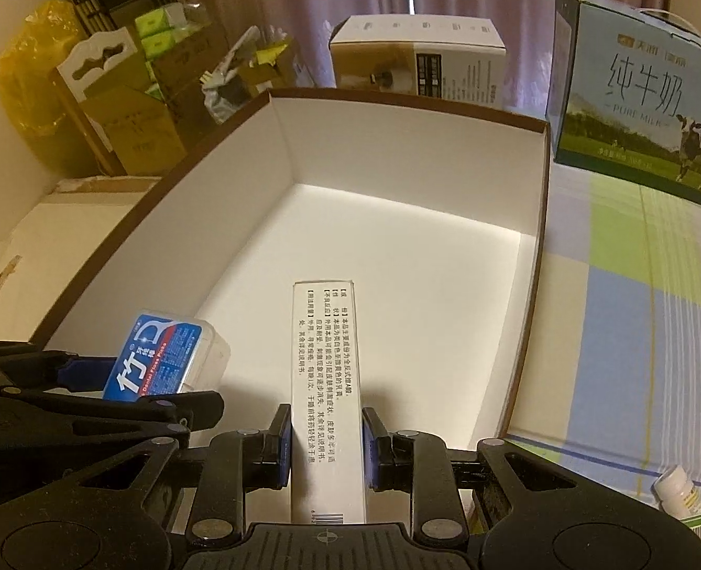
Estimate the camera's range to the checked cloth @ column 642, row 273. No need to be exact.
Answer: Estimated at 273 millimeters.
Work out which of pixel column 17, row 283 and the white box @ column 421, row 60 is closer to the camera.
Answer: The white box @ column 421, row 60, by the look of it.
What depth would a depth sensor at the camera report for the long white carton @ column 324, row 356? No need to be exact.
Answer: Its depth is about 127 millimeters.
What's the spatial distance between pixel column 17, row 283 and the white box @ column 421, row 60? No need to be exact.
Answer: It comes to 1109 millimeters.
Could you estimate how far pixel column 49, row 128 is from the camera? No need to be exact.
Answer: I'd estimate 873 millimeters.
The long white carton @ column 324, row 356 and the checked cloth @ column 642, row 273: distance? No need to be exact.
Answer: Close to 305 millimeters.
